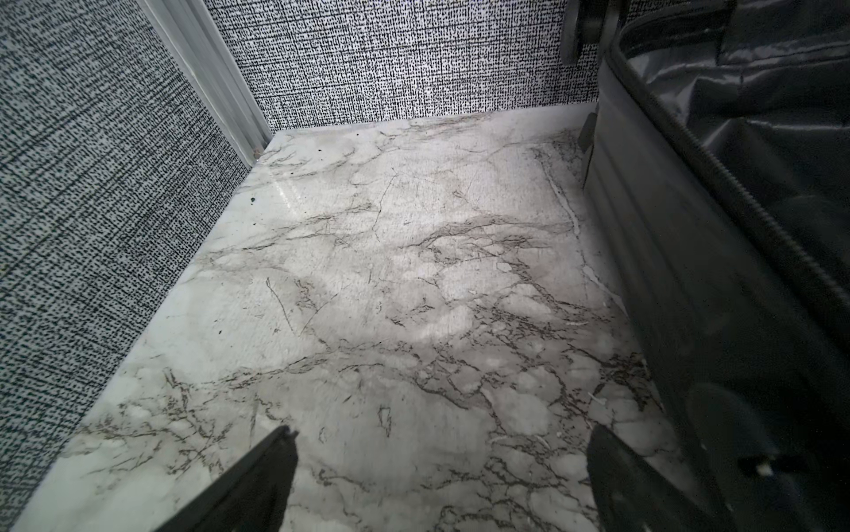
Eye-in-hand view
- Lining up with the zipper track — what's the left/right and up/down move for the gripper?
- In the wrist camera view, aligning the jaws with the zipper track takes a move of 98 mm to the right and 57 mm up.
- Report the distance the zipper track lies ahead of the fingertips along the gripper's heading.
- For the fingertips to be even with the zipper track, the arm must advance 19 mm.
